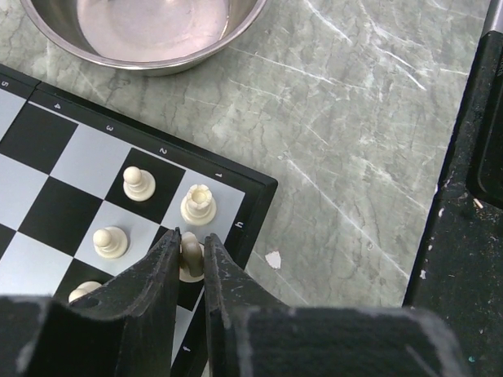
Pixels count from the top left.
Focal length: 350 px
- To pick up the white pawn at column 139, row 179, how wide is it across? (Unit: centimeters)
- Approx. 1.5 cm.
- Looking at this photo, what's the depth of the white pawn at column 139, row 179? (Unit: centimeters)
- Approx. 17.1 cm.
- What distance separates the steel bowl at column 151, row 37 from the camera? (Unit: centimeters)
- Approx. 22.1 cm.
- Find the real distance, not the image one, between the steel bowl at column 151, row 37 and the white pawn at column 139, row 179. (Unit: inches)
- Approx. 4.2 in.
